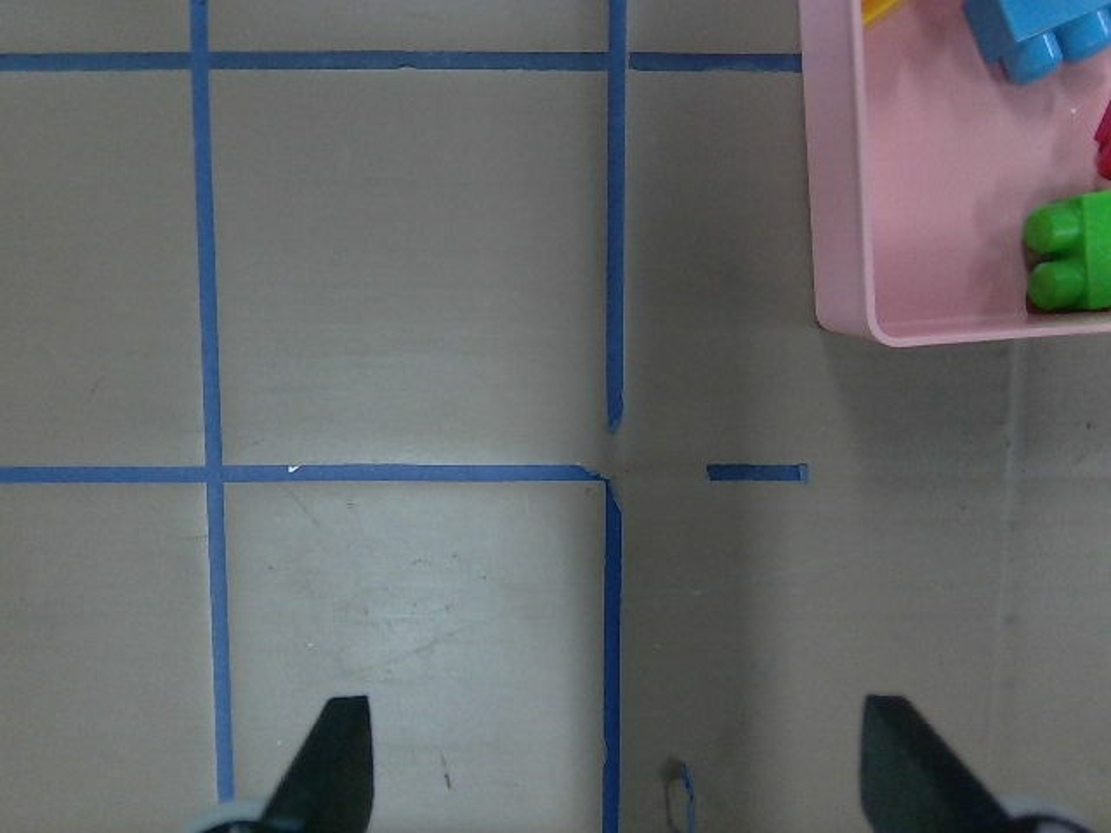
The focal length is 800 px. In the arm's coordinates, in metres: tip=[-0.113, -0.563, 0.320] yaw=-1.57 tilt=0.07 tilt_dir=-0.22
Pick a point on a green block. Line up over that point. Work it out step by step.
Green block: at (1073, 252)
Going straight down, the gripper lands at: (577, 491)
Error right in the picture ≈ 0.277 m
Error up in the picture ≈ 0.133 m
Picture right, in the arm's axes = (cos(yaw), sin(yaw)) = (cos(-1.57), sin(-1.57)) = (0.001, -1.000)
Picture up, in the arm's axes = (-sin(yaw), cos(yaw)) = (1.000, 0.001)
Move = error right × picture right + error up × picture up = 0.277 × (0.001, -1.000) + 0.133 × (1.000, 0.001) = (0.133, -0.277) m
Target = tip + move = (-0.113, -0.563) + (0.133, -0.277) = (0.020, -0.840) m
Distance to move = √(0.133² + (-0.277)²) = 0.307 m
Already lined up (within 0.02 m)? 0.307 ≥ 0.02, so no
